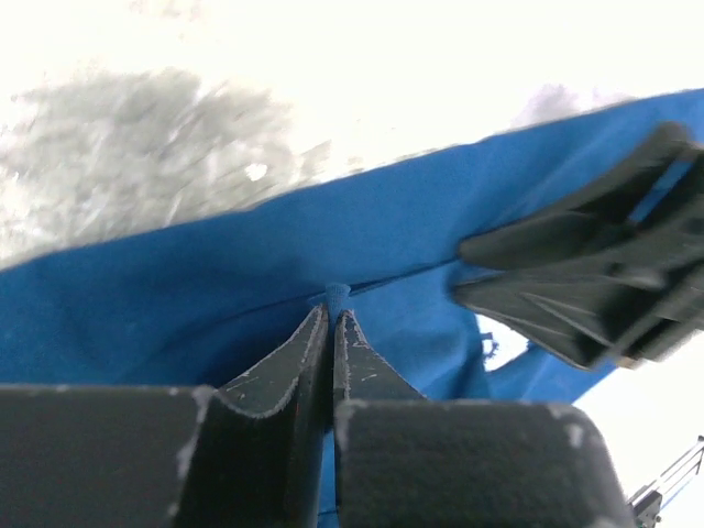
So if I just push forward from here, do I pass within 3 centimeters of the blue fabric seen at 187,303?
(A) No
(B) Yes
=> A
